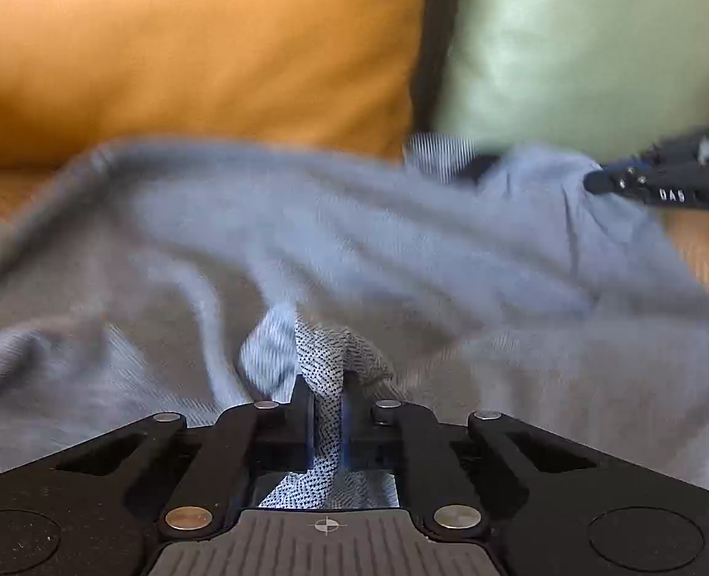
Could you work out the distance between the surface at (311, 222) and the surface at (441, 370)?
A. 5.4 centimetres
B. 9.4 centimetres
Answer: B
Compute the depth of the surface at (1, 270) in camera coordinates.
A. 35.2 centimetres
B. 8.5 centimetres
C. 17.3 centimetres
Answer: C
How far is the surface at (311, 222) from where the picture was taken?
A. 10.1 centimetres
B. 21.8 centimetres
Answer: B
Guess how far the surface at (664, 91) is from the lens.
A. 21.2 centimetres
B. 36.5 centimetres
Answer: B
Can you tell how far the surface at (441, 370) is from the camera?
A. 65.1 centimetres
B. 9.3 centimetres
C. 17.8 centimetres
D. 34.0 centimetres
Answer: C
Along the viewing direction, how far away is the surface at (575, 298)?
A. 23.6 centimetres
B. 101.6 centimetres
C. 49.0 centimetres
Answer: A
